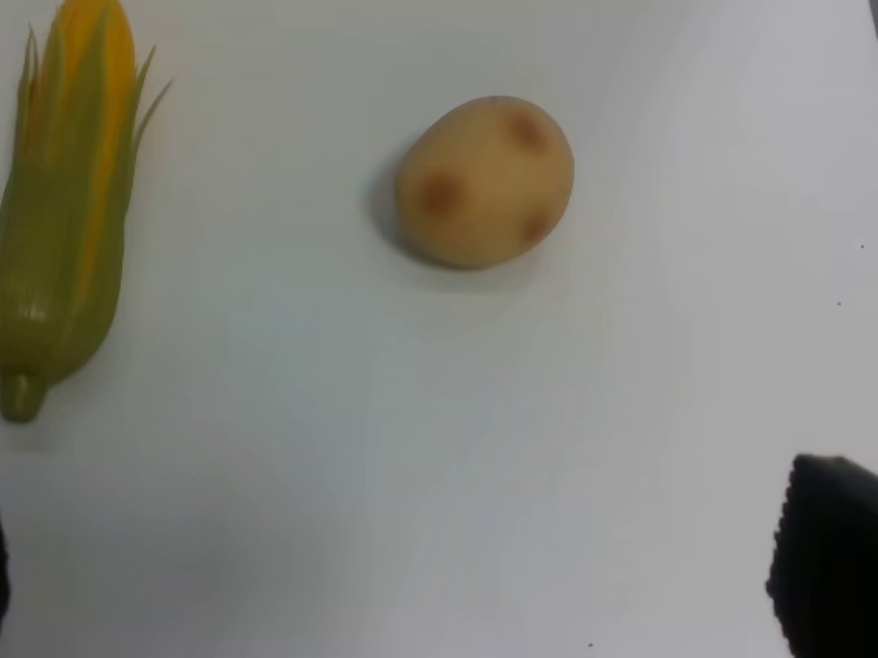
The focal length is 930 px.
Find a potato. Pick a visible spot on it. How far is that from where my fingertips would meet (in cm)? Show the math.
Where the fingertips would meet: pixel (417, 532), depth: about 12.0 cm
Potato: pixel (483, 185), depth: about 35.7 cm
Ahead = object depth - fingertip depth = 35.7 - 12.0 = 23.7 cm
Right of the fingertips: about 3.5 cm
Down from the fingertips: about -7.2 cm
Straight-line distance = sqrt(ahead^2 + right^2 + down^2) = sqrt(23.7^2 + 3.5^2 + (-7.2)^2) = 25.0 cm
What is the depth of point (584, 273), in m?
0.401
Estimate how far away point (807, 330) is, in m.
0.392
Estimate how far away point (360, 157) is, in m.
0.422
